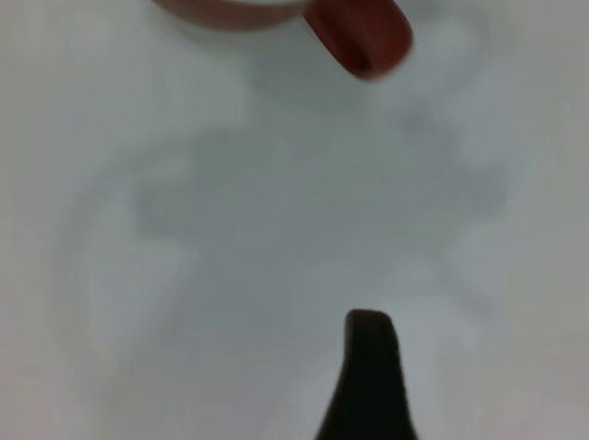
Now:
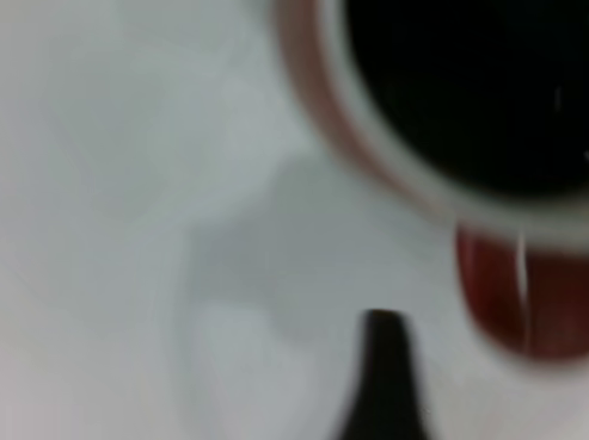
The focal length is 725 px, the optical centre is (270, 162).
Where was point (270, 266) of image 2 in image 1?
out of view
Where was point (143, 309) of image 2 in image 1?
out of view
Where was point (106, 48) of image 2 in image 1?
out of view
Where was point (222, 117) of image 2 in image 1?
out of view
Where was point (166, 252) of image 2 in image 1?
out of view
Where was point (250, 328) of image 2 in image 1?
out of view
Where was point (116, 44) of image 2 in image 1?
out of view
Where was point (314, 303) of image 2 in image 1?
out of view
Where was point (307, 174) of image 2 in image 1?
out of view
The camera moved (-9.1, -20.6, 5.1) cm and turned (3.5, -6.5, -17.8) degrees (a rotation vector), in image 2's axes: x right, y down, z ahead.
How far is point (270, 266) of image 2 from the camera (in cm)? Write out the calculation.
In image 1: out of view, so can't triangulate
Depth by eye ≈ 22.5 cm
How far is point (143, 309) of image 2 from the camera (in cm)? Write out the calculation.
In image 1: out of view, so can't triangulate
Depth by eye ≈ 22.8 cm
